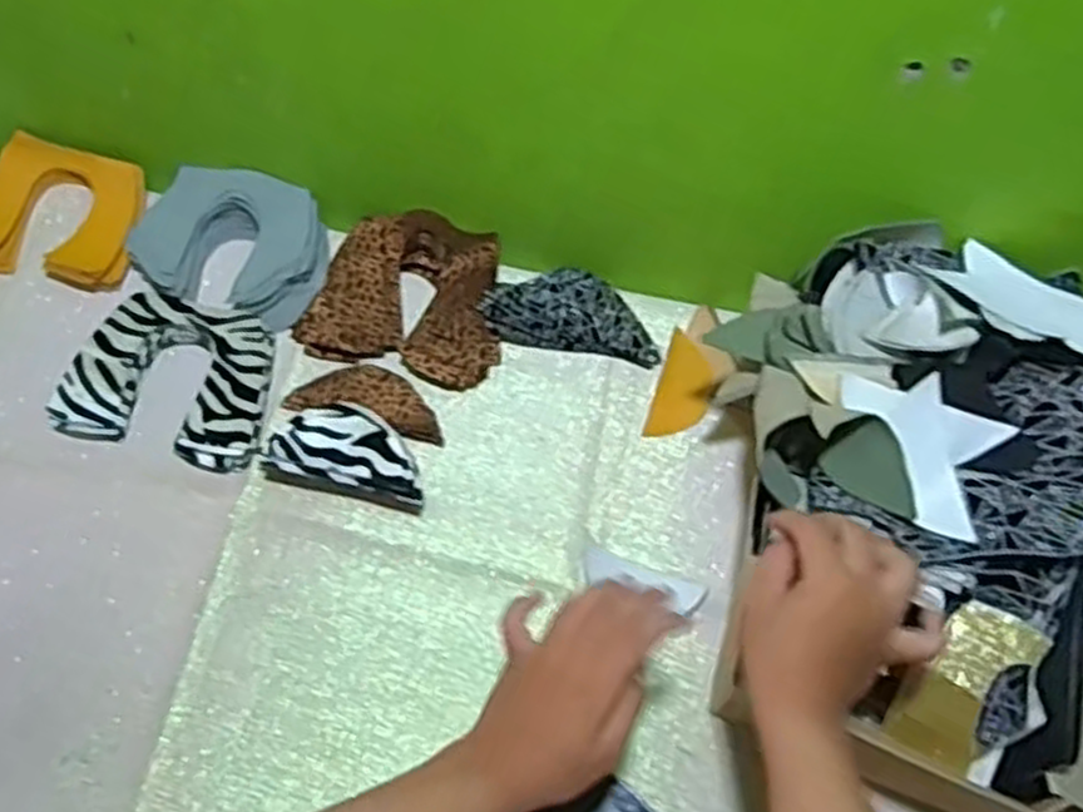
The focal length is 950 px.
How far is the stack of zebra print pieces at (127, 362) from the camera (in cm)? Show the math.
Edges: (56, 383), (262, 435)
Real size ≈ 17.1 cm
Size in the image = √((262 - 56)² + (435 - 383)²) = 212 px
Depth = focal length × real size / size in the image = 950 × 17.1 / 212 = 76.6 cm
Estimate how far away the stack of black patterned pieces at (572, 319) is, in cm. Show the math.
Edges: (483, 314), (656, 344)
Real size ≈ 14.8 cm
Size in the image = √((656 - 483)² + (344 - 314)²) = 176 px
Depth = focal length × real size / size in the image = 950 × 14.8 / 176 = 79.9 cm
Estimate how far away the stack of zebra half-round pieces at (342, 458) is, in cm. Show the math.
Edges: (260, 456), (424, 495)
Real size ≈ 12.8 cm
Size in the image = √((424 - 260)² + (495 - 456)²) = 169 px
Depth = focal length × real size / size in the image = 950 × 12.8 / 169 = 72.0 cm
